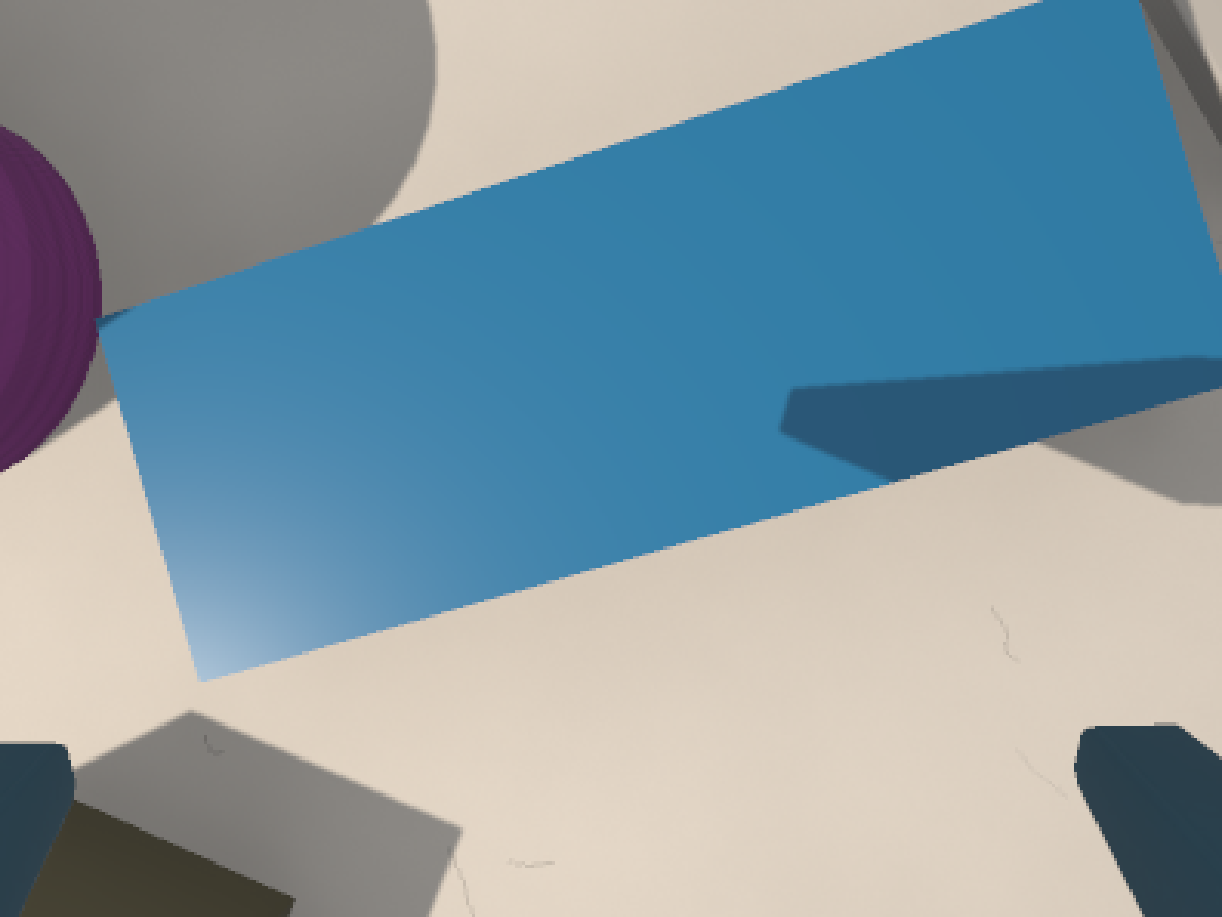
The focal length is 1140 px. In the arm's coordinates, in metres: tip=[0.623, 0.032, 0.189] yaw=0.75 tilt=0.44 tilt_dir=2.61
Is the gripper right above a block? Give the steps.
Block: at (680, 334)
Where the gripper would land: (665, 593)
Error right in the picture ≈ 0.004 m
Error up in the picture ≈ 0.040 m
Picture right, in the arm's axes = (cos(yaw), sin(yaw)) = (cos(0.75), sin(0.75)) = (0.732, 0.682)
Picture up, in the arm's axes = (-sin(yaw), cos(yaw)) = (-0.682, 0.732)
Move = error right × picture right + error up × picture up = 0.004 × (0.732, 0.682) + 0.040 × (-0.682, 0.732) = (-0.024, 0.032) m
New position = tip + move = (0.623, 0.032) + (-0.024, 0.032) = (0.599, 0.064) m
Length of the move = √((-0.024)² + 0.032²) = 0.040 m
Lined up (within 0.02 m)? 0.040 ≥ 0.02, so no
